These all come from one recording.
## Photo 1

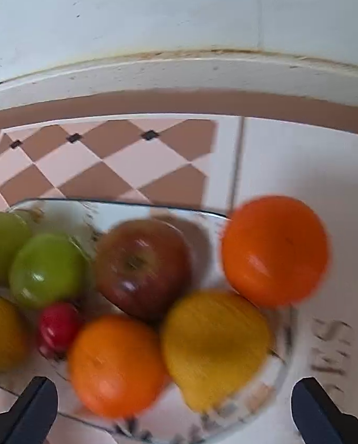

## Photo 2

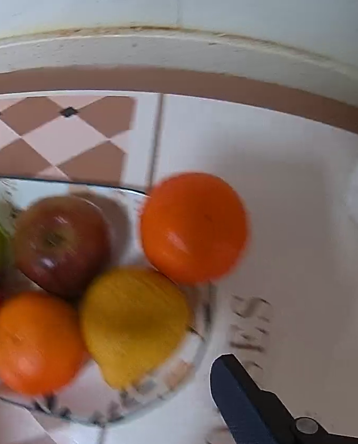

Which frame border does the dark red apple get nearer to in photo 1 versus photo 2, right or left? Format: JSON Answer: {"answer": "right"}
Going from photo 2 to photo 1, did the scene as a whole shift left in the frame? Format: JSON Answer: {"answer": "no"}
